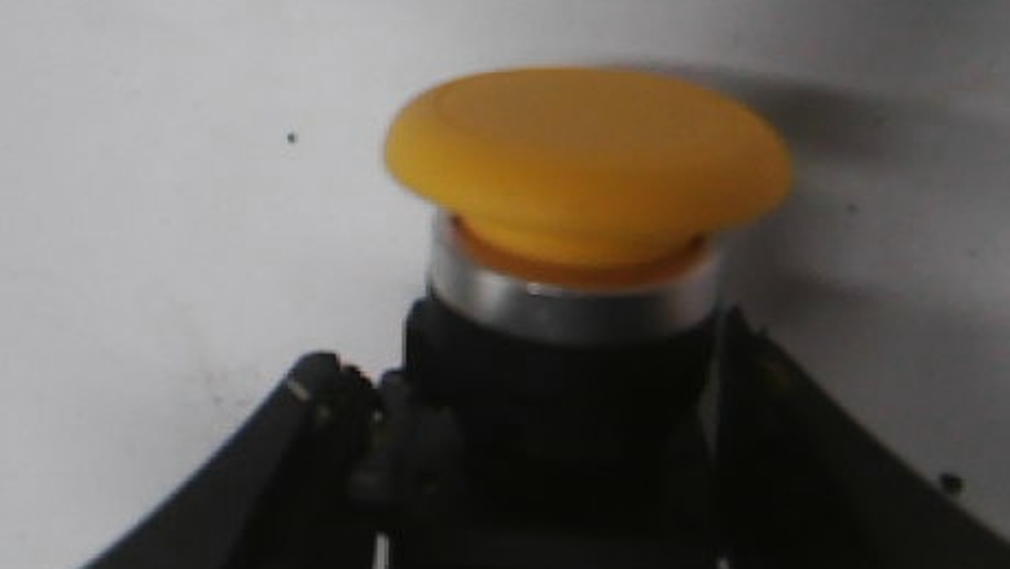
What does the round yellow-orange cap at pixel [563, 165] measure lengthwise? It's 3.8 centimetres long.
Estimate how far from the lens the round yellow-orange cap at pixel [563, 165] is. 9.3 centimetres from the camera.
